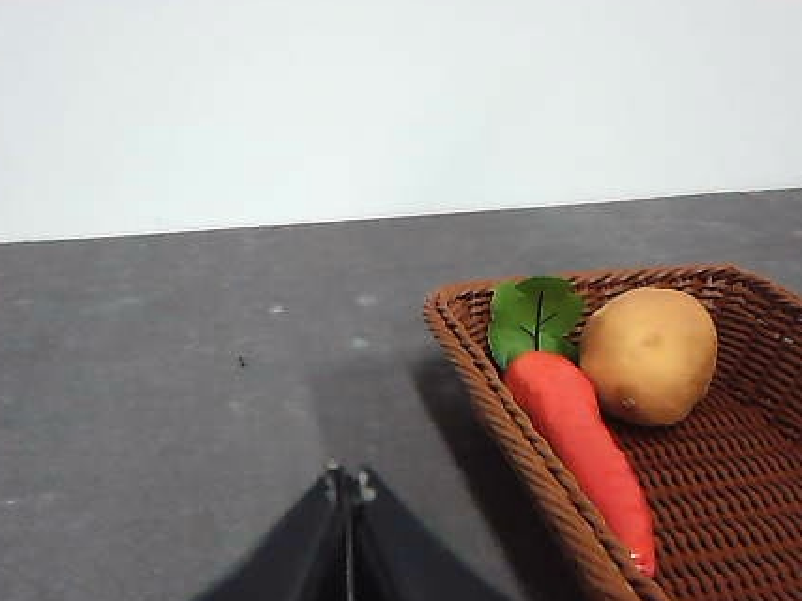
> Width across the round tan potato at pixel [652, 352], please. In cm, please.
6.2 centimeters
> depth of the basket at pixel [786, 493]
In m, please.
0.368 meters
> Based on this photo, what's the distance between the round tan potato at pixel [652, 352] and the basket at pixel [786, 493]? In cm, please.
8.0 centimeters
